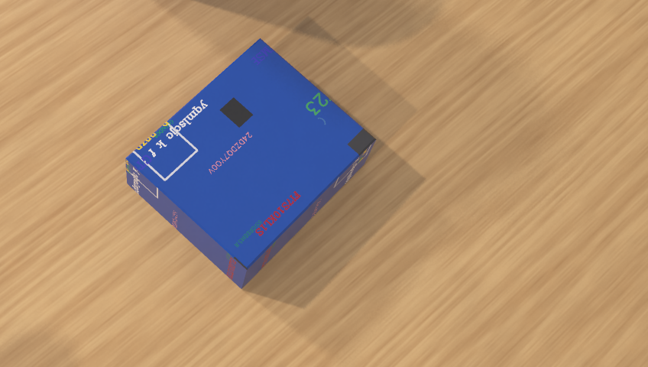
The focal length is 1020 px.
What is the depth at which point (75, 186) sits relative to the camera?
0.45m

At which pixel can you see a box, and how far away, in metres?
(248, 161), 0.435 metres

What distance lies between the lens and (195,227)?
0.43 meters

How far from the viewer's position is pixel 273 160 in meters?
0.44

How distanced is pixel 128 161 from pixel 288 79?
79 mm

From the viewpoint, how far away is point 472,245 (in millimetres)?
469

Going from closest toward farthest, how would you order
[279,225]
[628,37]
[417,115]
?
[279,225], [417,115], [628,37]

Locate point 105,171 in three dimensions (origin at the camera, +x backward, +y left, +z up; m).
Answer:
(-0.456, 0.097, 0.005)

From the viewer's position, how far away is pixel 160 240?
1.470 feet

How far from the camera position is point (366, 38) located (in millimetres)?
501

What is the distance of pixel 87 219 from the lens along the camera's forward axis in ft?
1.47

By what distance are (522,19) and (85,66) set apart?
0.22 m

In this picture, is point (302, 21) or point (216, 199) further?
point (302, 21)

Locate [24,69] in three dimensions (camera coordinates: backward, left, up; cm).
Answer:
(-46.8, 13.7, 5.2)

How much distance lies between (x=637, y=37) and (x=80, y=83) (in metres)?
0.28

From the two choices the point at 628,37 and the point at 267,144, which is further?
the point at 628,37

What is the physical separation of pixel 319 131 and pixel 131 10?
0.12 metres

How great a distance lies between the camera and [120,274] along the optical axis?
17.31 inches
